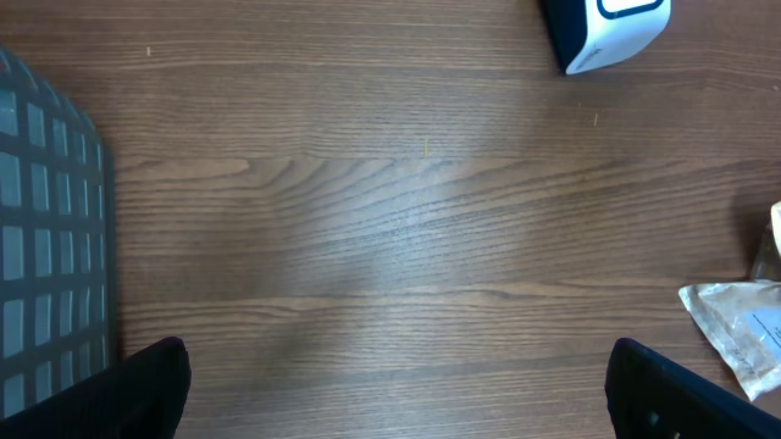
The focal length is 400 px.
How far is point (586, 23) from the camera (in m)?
0.346
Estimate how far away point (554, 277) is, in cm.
38.7
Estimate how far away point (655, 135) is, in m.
0.418
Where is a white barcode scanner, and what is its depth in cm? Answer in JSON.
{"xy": [603, 29], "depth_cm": 34.7}
